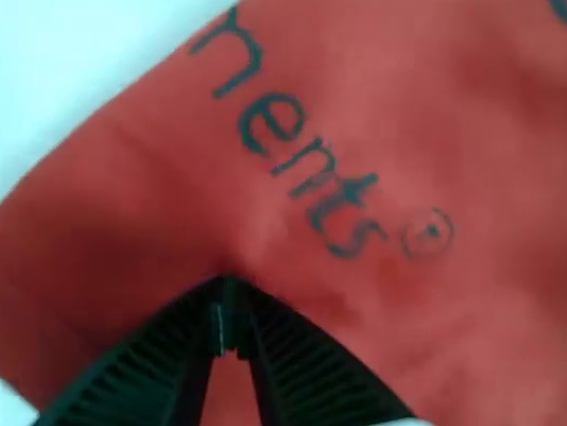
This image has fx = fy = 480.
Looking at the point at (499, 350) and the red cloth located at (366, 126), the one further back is the point at (499, 350).
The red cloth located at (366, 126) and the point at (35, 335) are 3.8 inches apart.
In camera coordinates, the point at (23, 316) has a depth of 4.7 inches.
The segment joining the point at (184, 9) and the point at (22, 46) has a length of 1.3 inches.
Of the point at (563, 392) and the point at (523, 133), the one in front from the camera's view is the point at (523, 133).
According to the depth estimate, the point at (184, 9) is 3.8 inches from the camera.
